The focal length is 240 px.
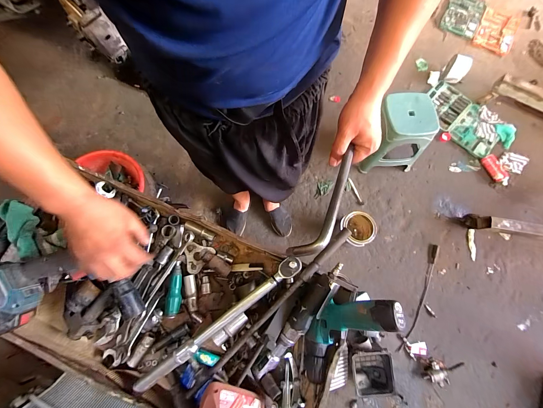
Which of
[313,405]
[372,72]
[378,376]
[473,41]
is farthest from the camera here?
[473,41]

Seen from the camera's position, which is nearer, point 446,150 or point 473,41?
point 446,150

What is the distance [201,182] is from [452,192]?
147.8 centimetres

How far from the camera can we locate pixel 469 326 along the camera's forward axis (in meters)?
1.198

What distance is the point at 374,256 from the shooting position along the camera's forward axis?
1284mm

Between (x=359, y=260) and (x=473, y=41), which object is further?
(x=473, y=41)

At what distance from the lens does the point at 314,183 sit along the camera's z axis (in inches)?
55.15

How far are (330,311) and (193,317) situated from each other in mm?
292

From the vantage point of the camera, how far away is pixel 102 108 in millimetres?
1515

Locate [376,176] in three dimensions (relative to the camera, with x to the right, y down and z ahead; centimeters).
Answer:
(62.1, -16.2, 142.9)

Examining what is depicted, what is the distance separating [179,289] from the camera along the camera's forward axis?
52.8 centimetres

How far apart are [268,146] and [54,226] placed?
0.519 m

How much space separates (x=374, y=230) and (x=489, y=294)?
0.708 m

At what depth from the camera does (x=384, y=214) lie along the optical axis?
1.363 meters

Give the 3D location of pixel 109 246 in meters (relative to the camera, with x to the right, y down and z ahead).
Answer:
(-0.255, 0.067, 0.377)

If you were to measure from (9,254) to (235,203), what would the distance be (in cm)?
84.6

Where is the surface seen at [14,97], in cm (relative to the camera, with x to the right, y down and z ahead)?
(-32.2, -13.3, 30.0)

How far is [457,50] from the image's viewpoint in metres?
1.719

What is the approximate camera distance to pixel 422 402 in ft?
3.566

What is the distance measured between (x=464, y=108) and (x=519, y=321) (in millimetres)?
1246

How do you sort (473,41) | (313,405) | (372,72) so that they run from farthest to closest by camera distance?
(473,41) → (313,405) → (372,72)

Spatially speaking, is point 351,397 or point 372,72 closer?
point 372,72

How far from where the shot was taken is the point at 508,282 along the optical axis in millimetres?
1306
